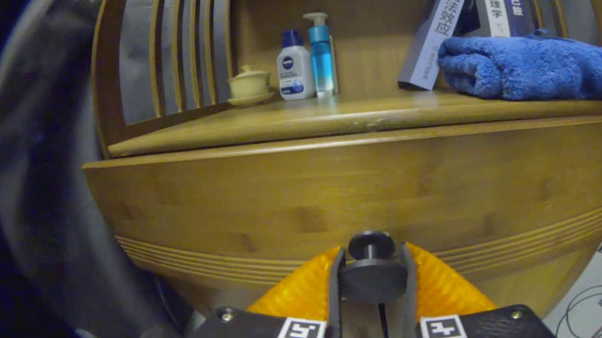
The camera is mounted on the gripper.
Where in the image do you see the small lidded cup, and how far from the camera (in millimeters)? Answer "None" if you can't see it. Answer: (x=249, y=83), 439 millimeters
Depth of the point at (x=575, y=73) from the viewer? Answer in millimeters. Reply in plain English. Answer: The point at (x=575, y=73) is at a depth of 101 millimeters.
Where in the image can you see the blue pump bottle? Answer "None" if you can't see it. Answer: (x=320, y=55)
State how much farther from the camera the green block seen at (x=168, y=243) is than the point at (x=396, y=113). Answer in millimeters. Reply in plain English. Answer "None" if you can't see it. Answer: None
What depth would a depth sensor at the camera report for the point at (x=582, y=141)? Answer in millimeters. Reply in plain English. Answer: From where the picture was taken, the point at (x=582, y=141) is about 100 millimeters away.
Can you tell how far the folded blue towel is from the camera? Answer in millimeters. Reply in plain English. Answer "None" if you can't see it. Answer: From the lens, the folded blue towel is about 118 millimeters away.
